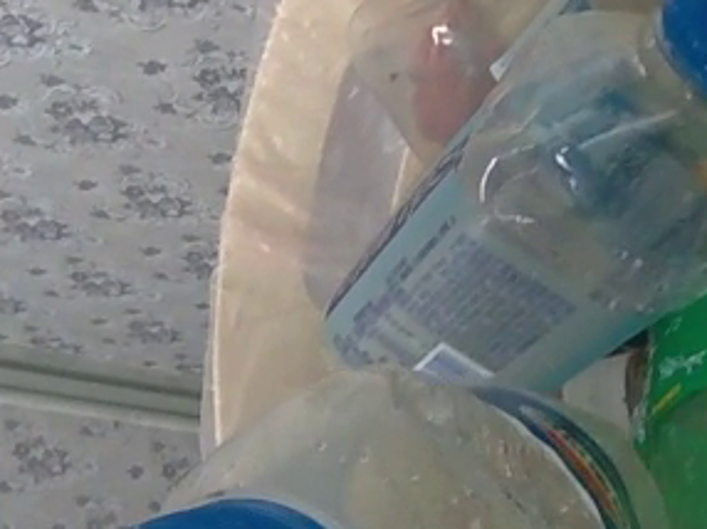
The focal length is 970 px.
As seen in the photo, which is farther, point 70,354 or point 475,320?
point 70,354

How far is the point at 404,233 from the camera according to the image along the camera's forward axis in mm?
230

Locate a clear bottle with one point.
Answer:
[470,470]

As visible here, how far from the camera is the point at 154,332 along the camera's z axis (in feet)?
2.49

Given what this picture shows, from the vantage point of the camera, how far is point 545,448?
0.548 ft

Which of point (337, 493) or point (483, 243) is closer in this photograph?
point (337, 493)

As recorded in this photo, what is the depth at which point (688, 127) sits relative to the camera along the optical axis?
0.19 meters

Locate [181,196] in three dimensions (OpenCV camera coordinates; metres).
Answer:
(-0.109, -0.043, 0.603)

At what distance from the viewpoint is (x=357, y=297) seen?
0.820ft

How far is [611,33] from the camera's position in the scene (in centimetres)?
20.1

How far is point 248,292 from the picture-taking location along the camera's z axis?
11.32 inches

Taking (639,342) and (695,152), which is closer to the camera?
(695,152)

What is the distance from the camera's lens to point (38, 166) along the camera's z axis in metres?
0.56

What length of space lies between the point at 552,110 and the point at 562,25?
0.03 m

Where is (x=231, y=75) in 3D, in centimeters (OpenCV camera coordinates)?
(-6.6, -10.1, 51.2)

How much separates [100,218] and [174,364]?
22.7 centimetres

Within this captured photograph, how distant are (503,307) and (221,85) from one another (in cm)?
33.5

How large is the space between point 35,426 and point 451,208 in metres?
0.64
